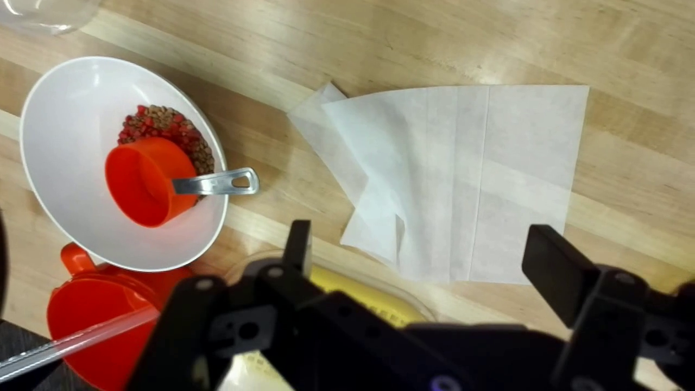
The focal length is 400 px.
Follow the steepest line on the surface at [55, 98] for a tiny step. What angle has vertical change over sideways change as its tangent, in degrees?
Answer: 59
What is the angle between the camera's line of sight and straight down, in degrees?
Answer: 23
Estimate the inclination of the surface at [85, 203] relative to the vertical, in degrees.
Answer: 25
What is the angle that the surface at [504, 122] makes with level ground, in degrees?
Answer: 1
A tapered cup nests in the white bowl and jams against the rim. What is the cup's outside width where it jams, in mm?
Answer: 169
